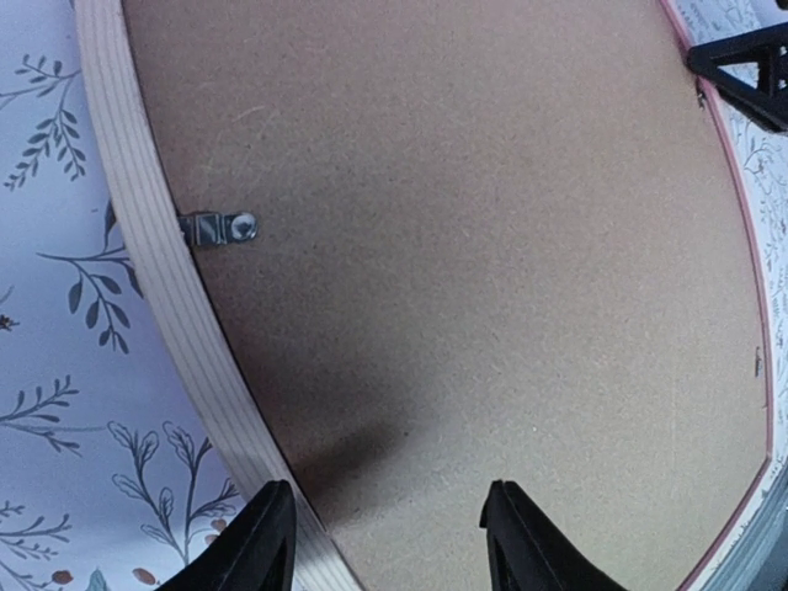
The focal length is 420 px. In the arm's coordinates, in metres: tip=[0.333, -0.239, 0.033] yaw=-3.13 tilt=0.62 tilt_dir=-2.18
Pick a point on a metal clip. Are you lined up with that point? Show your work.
Metal clip: pixel (209, 228)
Going straight down, the gripper lands at: (360, 468)
Error right in the image ≈ -0.041 m
Error up in the image ≈ 0.069 m
Image right, in the arm's axes = (cos(yaw), sin(yaw)) = (cos(-3.13), sin(-3.13)) = (-1.000, -0.012)
Image up, in the arm's axes = (-sin(yaw), cos(yaw)) = (0.012, -1.000)
Move = error right · image right + error up · image up = -0.041 · (-1.000, -0.012) + 0.069 · (0.012, -1.000) = (0.042, -0.069) m
New position = tip + move = (0.333, -0.239) + (0.042, -0.069) = (0.375, -0.308) m
Distance to move = √(0.042² + (-0.069)²) = 0.081 m
Lined up (within 0.02 m)? 0.081 ≥ 0.02, so no
